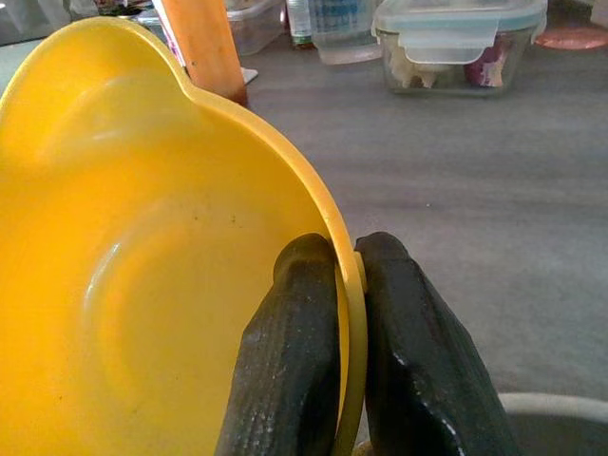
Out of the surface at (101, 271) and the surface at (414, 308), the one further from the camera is the surface at (101, 271).
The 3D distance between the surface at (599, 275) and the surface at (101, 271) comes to 8.0 inches.
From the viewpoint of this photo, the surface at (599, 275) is 6.5 inches away.
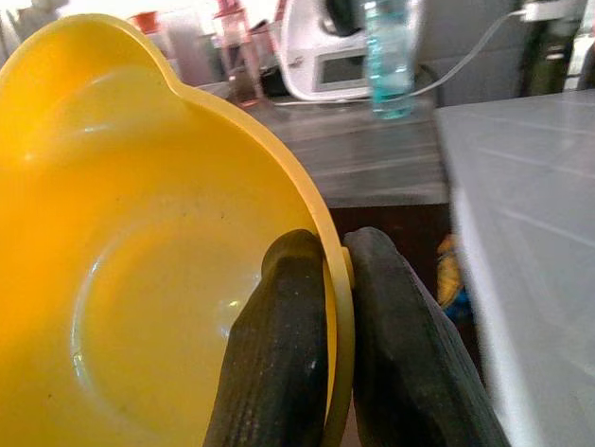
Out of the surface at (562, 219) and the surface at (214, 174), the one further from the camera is the surface at (562, 219).
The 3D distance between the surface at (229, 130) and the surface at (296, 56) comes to 30.5 inches.
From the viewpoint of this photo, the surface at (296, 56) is 31.3 inches away.
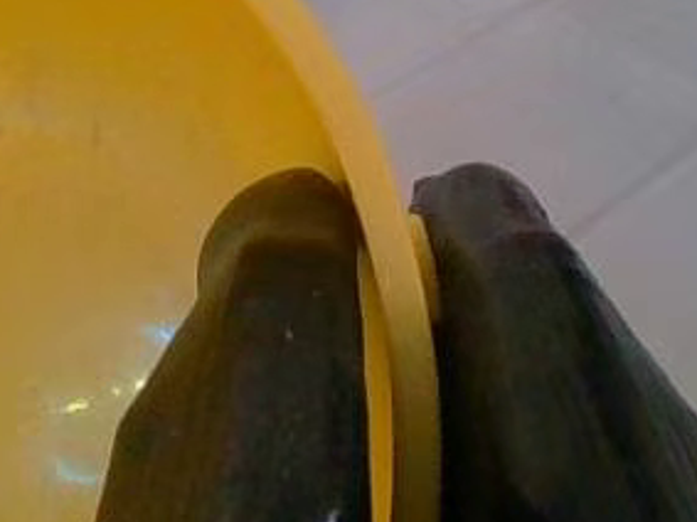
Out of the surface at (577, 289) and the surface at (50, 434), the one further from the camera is the surface at (50, 434).
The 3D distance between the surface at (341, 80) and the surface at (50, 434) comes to 2.9 inches.
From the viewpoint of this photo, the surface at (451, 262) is 3.0 inches away.
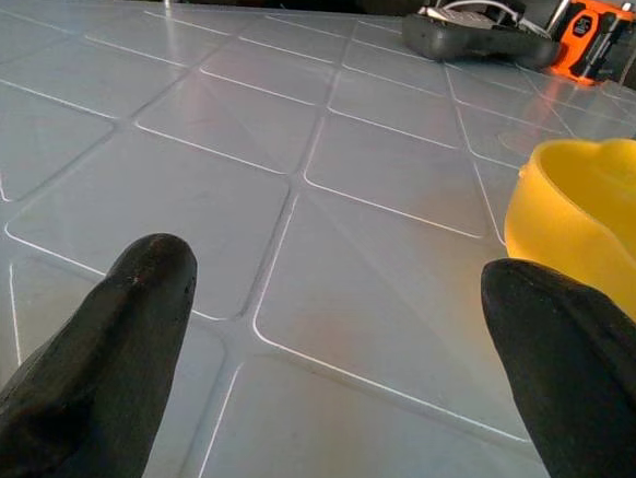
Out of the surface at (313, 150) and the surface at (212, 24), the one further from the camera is the surface at (212, 24).
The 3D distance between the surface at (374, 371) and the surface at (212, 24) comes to 16.4 inches.
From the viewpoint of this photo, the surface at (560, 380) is 2.9 inches away.
